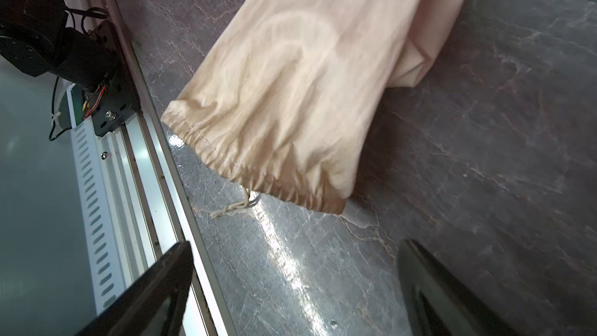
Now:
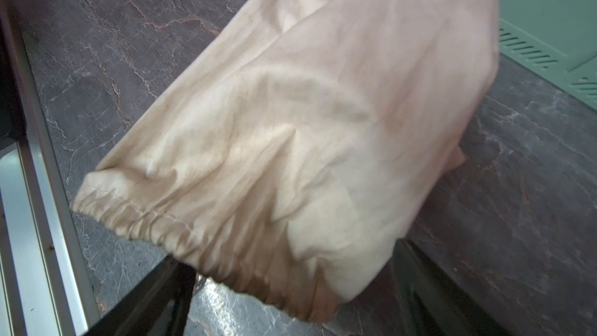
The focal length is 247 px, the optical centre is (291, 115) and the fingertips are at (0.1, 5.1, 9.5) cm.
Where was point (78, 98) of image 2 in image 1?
[168, 78]
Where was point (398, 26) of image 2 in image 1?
out of view
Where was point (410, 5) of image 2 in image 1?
out of view
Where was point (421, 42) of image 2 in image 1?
out of view
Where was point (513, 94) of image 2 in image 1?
[535, 15]
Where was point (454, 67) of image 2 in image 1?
out of view
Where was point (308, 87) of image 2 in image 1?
[297, 24]
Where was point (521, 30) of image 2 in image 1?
out of view
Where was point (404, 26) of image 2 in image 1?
out of view
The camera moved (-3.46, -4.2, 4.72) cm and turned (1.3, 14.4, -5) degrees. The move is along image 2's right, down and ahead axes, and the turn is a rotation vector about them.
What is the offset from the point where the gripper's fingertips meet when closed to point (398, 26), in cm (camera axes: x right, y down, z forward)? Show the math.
Match in image 1: out of view, so can't triangulate
Estimated depth: about 10.4 cm
Right of the camera: about 4.5 cm
Down from the camera: about -3.5 cm
Offset = (right, down, depth) - fingertips = (4.5, -3.5, 10.4) - (0.1, 5.1, 9.5) = (4.4, -8.6, 0.9) cm
Is that point where the fingertips would close? no
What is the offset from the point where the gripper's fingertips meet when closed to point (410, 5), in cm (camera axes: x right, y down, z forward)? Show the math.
Match in image 1: out of view, so can't triangulate
Estimated depth: about 10.9 cm
Right of the camera: about 5.3 cm
Down from the camera: about -4.5 cm
Offset = (right, down, depth) - fingertips = (5.3, -4.5, 10.9) - (0.1, 5.1, 9.5) = (5.2, -9.6, 1.4) cm
Is that point where the fingertips would close? no
